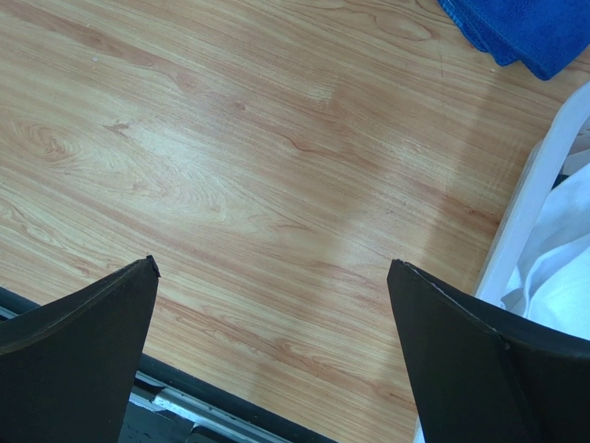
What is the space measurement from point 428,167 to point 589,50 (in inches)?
5.28

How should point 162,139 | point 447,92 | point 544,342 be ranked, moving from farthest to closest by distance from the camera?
point 162,139, point 447,92, point 544,342

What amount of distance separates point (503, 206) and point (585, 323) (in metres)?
0.107

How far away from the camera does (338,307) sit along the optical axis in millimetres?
364

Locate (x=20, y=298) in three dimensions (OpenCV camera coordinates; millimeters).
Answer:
(-288, 81, 405)

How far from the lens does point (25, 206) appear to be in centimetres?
37.3

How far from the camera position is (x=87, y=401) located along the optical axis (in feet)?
0.304

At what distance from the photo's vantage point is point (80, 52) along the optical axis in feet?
1.095

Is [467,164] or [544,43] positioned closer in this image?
[544,43]

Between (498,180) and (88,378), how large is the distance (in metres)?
0.321

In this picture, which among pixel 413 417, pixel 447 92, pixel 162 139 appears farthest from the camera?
pixel 413 417

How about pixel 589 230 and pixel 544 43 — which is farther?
pixel 544 43

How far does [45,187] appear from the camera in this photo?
36.6cm

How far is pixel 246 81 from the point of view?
1.070ft

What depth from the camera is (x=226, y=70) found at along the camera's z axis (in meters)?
0.326

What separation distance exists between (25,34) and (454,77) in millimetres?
360

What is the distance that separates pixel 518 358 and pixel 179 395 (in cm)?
41.2

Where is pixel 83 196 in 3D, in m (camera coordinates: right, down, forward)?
(-0.198, -0.023, 0.365)

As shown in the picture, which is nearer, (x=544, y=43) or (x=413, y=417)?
(x=544, y=43)

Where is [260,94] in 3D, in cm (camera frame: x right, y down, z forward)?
(-2.8, -10.4, 32.8)

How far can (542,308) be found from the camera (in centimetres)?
25.8

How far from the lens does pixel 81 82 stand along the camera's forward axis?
1.115ft

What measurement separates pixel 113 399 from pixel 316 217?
255mm
